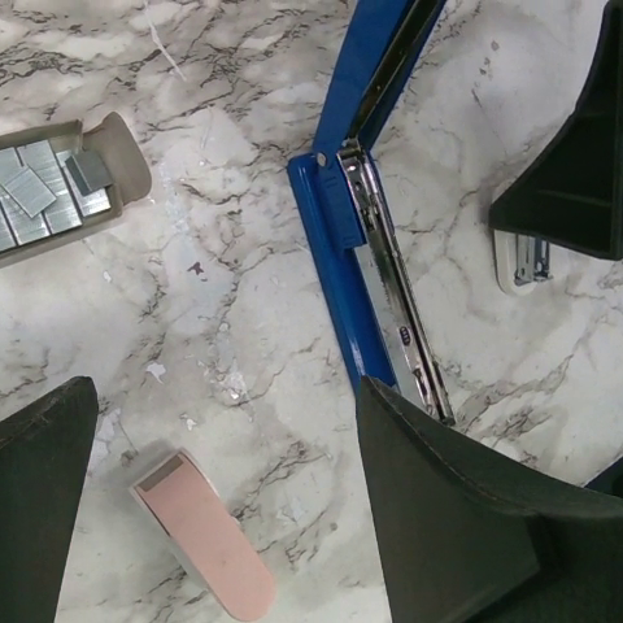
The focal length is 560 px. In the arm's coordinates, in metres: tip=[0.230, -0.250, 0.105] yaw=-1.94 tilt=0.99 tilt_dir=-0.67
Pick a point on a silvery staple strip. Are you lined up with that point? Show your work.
Silvery staple strip: at (61, 213)
Where the gripper would land if lowered vertically: (139, 373)
Error right in the picture ~ -0.033 m
Error up in the picture ~ 0.061 m
Picture right, in the arm's axes = (cos(yaw), sin(yaw)) = (cos(-1.94), sin(-1.94)) = (-0.361, -0.933)
Picture up, in the arm's axes = (-sin(yaw), cos(yaw)) = (0.933, -0.361)
Move = error right * picture right + error up * picture up = -0.033 * (-0.361, -0.933) + 0.061 * (0.933, -0.361) = (0.069, 0.009) m
Target = tip + move = (0.230, -0.250) + (0.069, 0.009) = (0.299, -0.241) m
Distance to move = sqrt(0.069**2 + 0.009**2) = 0.070 m
Lined up (within 0.02 m)? 0.070 >= 0.02, so no
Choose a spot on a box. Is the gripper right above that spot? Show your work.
Box: at (107, 139)
Where the gripper would land if lowered vertically: (139, 373)
Error right in the picture ~ -0.018 m
Error up in the picture ~ 0.091 m
Picture right, in the arm's axes = (cos(yaw), sin(yaw)) = (cos(-1.94), sin(-1.94)) = (-0.361, -0.933)
Picture up, in the arm's axes = (-sin(yaw), cos(yaw)) = (0.933, -0.361)
Move = error right * picture right + error up * picture up = -0.018 * (-0.361, -0.933) + 0.091 * (0.933, -0.361) = (0.091, -0.016) m
Target = tip + move = (0.230, -0.250) + (0.091, -0.016) = (0.321, -0.266) m
Distance to move = sqrt(0.091**2 + (-0.016)**2) = 0.092 m
Lined up (within 0.02 m)? 0.092 >= 0.02, so no
